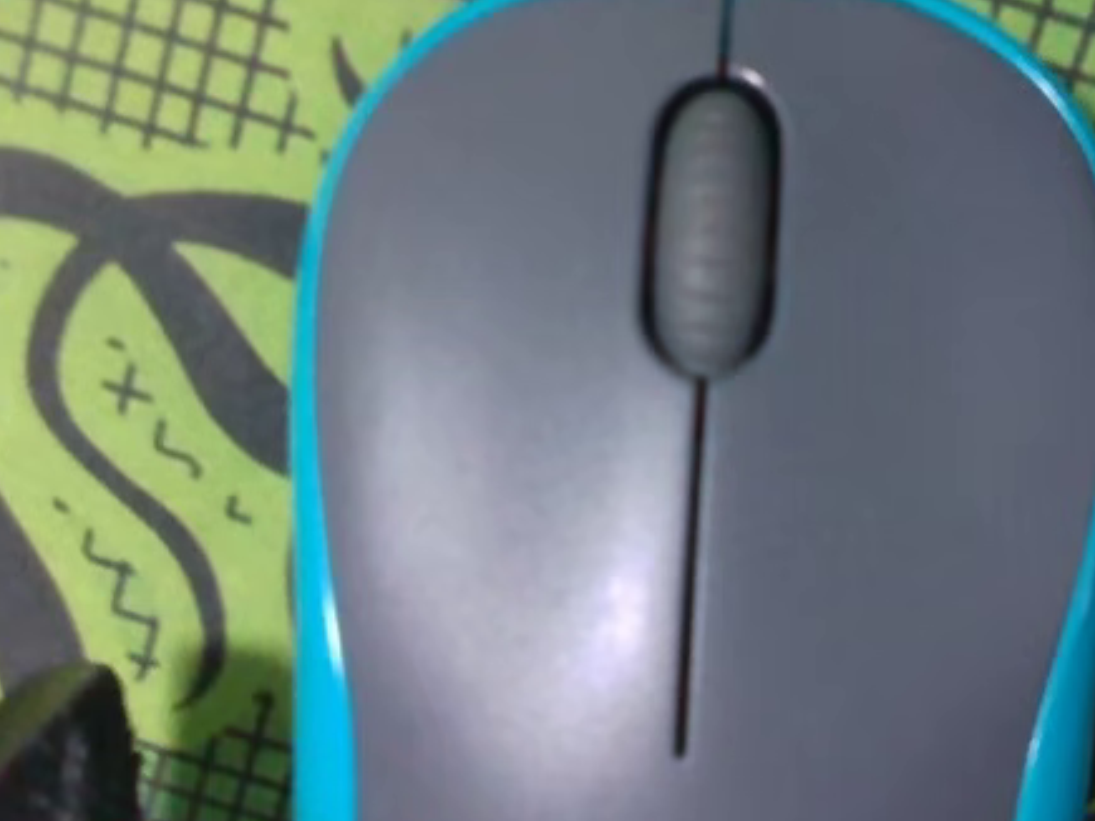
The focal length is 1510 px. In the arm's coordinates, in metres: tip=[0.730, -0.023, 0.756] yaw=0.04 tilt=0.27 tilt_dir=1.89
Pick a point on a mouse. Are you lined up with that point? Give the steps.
Mouse: pixel (706, 499)
Spot straight below the gripper: (708, 774)
Offset right in the image ≈ 0.000 m
Offset up in the image ≈ 0.026 m
Image right, in the arm's axes = (cos(yaw), sin(yaw)) = (cos(0.04), sin(0.04)) = (0.999, 0.040)
Image up, in the arm's axes = (-sin(yaw), cos(yaw)) = (-0.040, 0.999)
Move = offset right × image right + offset up × image up = 0.000 × (0.999, 0.040) + 0.026 × (-0.040, 0.999) = (-0.001, 0.026) m
Target = tip + move = (0.730, -0.023) + (-0.001, 0.026) = (0.729, 0.003) m
Distance to move = √((-0.001)² + 0.026²) = 0.026 m
Lined up (within 0.02 m)? 0.026 ≥ 0.02, so no
